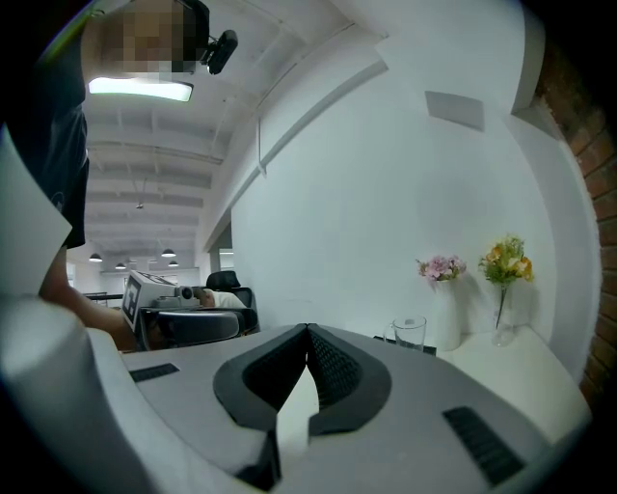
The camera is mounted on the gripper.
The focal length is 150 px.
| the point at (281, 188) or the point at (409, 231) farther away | point at (281, 188) |
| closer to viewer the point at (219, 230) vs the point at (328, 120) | point at (328, 120) |
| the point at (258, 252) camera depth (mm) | 1317 |
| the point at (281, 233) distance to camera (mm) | 1063 |
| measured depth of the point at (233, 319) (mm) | 119 |
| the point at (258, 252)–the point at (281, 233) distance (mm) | 400 |
